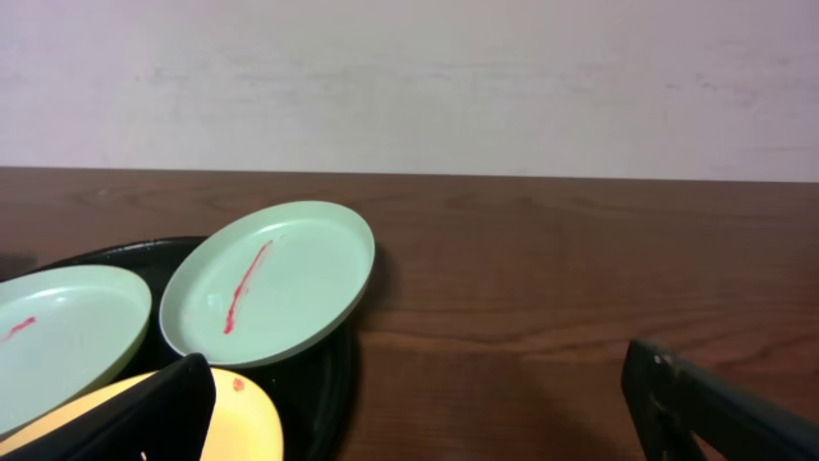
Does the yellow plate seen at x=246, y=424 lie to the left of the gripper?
yep

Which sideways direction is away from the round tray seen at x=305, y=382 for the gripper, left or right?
right

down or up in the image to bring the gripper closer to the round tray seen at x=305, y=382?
down

